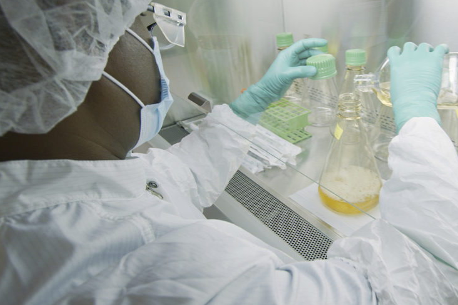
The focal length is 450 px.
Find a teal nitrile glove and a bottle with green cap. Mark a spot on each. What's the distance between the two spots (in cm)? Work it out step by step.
Teal nitrile glove: pixel (278, 78), depth ≈ 79.6 cm
Bottle with green cap: pixel (350, 85), depth ≈ 81.6 cm
Gap in the image plane ≈ 13.3 cm
Depth gap = 81.6 - 79.6 = 2.0 cm
Distance = sqrt(gap in the image plane^2 + depth gap^2) = sqrt(13.3^2 + 2.0^2) = 13.4 cm
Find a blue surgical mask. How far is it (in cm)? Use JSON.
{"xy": [152, 109], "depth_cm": 58.0}
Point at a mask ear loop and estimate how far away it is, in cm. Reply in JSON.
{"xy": [122, 87], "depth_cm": 53.5}
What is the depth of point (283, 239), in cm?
71.5
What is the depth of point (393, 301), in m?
0.461
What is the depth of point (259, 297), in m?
0.436
